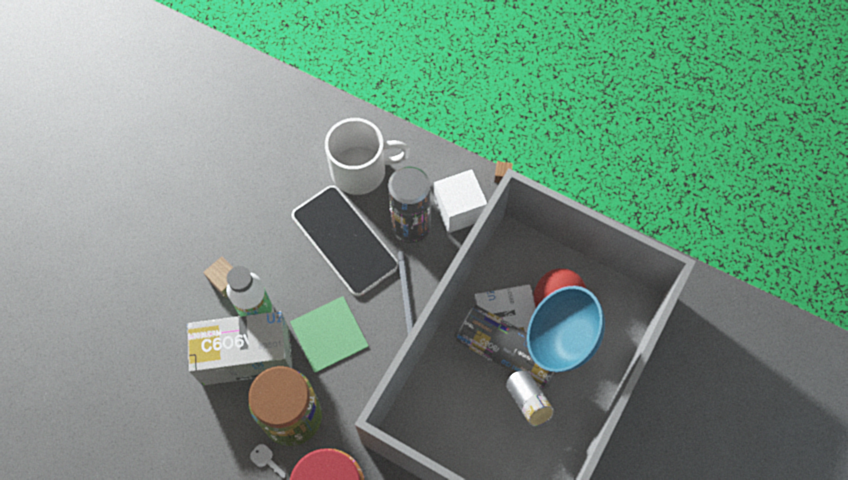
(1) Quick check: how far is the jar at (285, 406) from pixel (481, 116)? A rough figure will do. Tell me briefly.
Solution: About 1.4 m apart.
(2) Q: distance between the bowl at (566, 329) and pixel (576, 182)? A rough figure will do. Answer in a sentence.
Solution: My estimate is 1.2 m.
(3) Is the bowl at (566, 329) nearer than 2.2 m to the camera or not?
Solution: Yes
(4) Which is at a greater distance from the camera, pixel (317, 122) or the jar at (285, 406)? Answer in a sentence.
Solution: Pixel (317, 122) is the farther one.
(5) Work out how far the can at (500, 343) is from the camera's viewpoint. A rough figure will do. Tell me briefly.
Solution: 1.1 m or so.
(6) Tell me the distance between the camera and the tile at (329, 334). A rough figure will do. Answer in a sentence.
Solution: I'd estimate 1.2 m.
